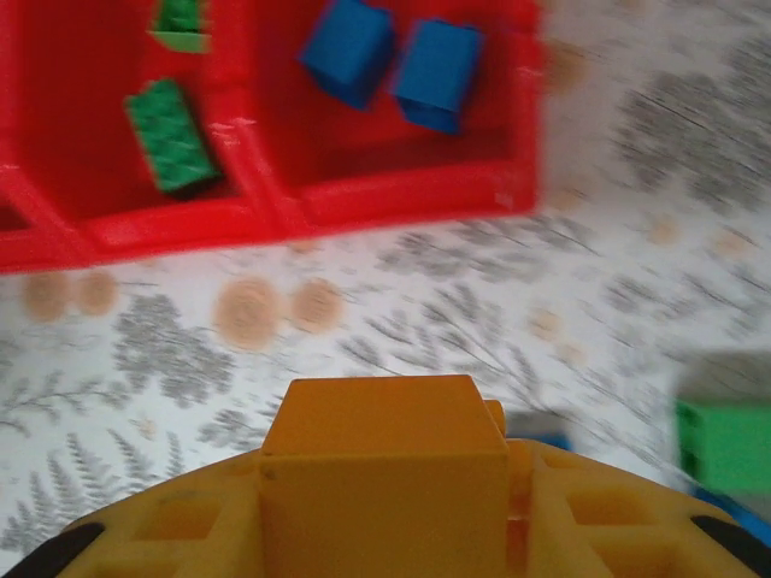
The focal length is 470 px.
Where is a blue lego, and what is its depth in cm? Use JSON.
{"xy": [346, 54], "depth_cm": 22.7}
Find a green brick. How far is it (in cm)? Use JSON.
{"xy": [724, 436], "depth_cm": 18.0}
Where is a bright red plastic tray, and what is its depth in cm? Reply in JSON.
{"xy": [315, 165], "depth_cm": 24.9}
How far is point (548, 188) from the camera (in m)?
0.234
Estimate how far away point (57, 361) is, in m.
0.296
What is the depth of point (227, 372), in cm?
26.7
